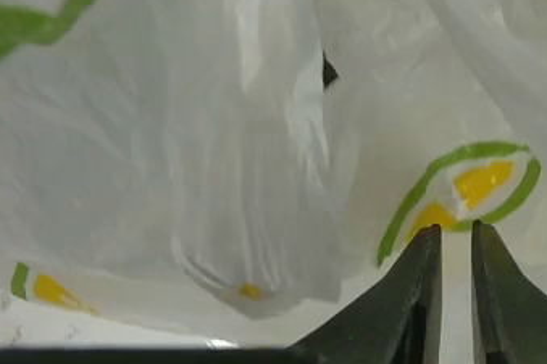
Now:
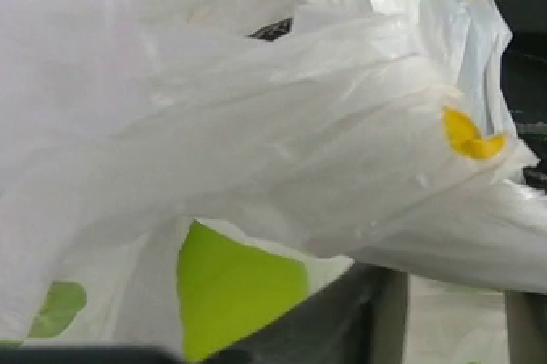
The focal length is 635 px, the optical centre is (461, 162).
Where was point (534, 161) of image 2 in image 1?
moved
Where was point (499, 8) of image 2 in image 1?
out of view
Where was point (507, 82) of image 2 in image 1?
moved
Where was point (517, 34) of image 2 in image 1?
out of view
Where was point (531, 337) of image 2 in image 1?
on the gripper
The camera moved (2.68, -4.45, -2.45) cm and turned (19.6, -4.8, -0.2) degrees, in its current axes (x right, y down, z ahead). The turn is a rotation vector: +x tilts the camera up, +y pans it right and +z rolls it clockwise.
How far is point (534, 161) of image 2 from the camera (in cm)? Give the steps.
Match in image 1: it moved, so can't triangulate
Depth ≈ 11.6 cm
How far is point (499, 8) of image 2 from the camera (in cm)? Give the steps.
Match in image 1: out of view, so can't triangulate
Depth ≈ 12.3 cm
